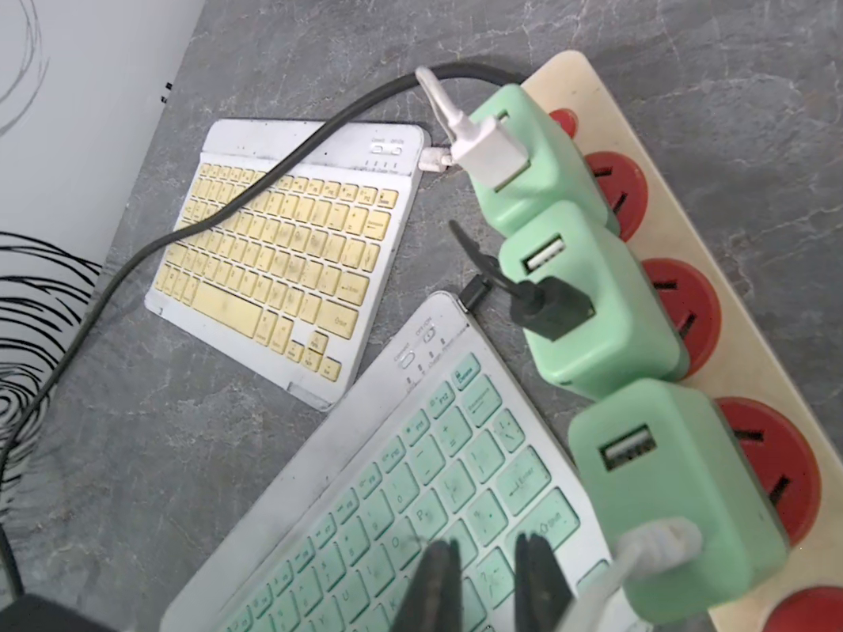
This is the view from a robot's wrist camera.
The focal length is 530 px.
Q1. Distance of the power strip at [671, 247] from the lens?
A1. 16.7 centimetres

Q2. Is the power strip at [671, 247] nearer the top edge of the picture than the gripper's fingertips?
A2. yes

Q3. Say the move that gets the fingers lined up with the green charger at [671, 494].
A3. 3.5 centimetres right / 0.4 centimetres up

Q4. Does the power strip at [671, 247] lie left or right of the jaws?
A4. right

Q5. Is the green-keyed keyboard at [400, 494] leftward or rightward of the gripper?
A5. left

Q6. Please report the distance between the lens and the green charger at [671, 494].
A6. 10.2 centimetres

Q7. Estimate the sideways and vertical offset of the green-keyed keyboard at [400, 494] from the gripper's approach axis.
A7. 3.8 centimetres left / 9.7 centimetres down

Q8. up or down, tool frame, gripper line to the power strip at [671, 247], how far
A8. 1.7 centimetres up

